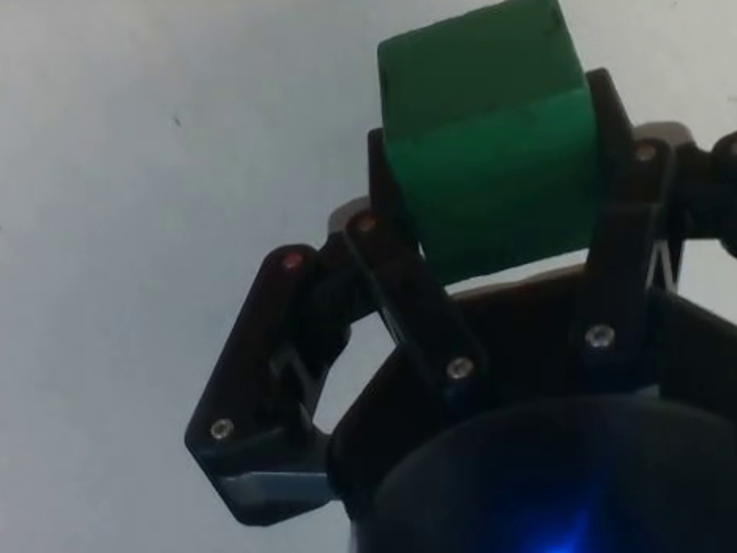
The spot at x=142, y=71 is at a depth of 42.2 centimeters.
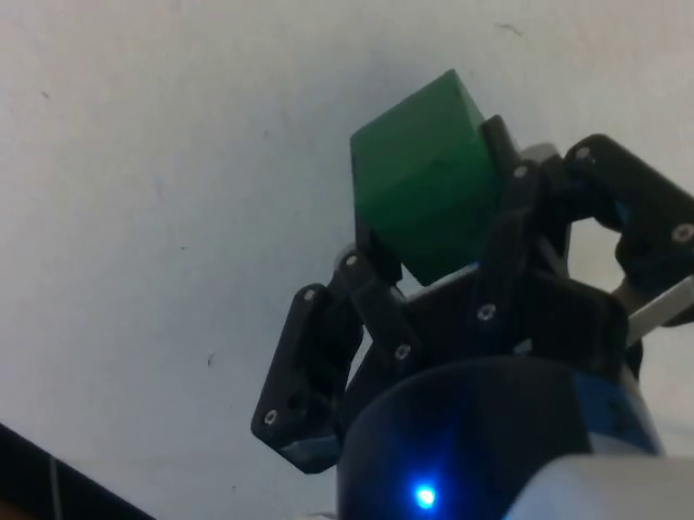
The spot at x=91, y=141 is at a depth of 39.5 centimeters.
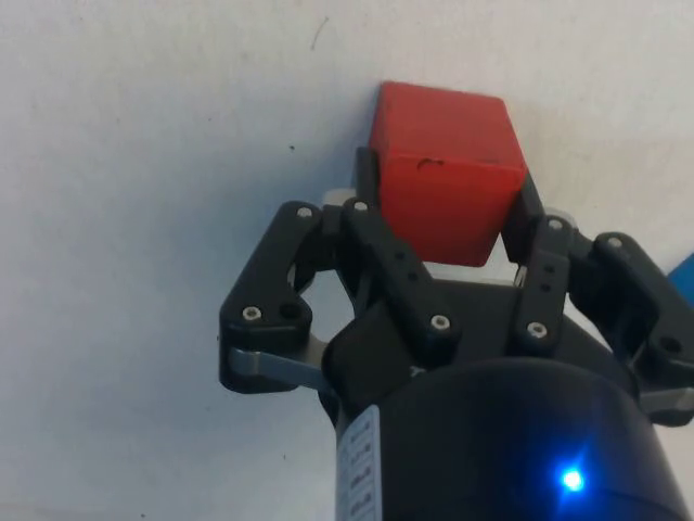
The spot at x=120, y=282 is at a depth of 33.2 centimeters.
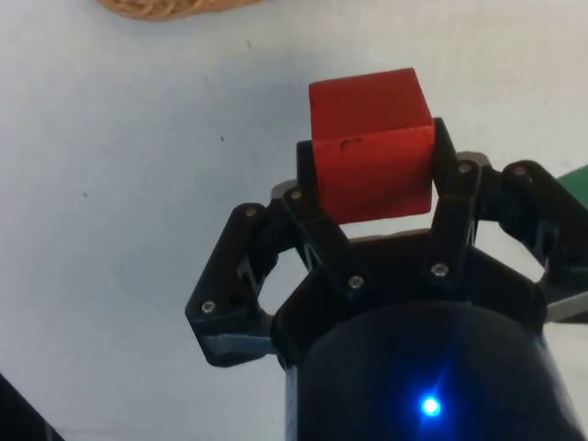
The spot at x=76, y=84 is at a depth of 35.8 centimeters.
